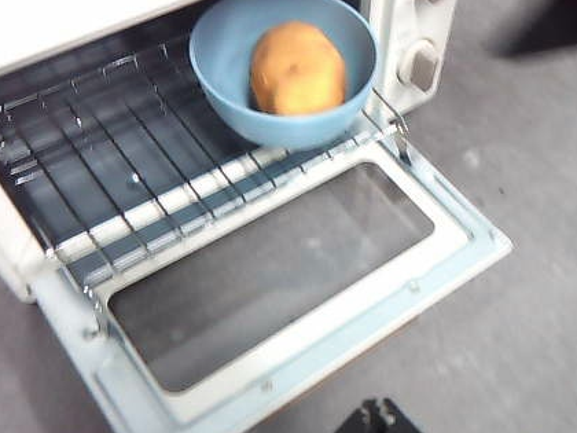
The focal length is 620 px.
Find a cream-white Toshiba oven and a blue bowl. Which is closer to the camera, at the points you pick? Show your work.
Cream-white Toshiba oven: pixel (209, 271), depth ≈ 47.7 cm
Blue bowl: pixel (227, 32), depth ≈ 42.0 cm
Compare the depths: 42.0 < 47.7
Closer to the camera: blue bowl
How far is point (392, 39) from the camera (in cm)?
45.1
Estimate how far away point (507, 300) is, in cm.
48.5
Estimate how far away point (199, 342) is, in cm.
44.8
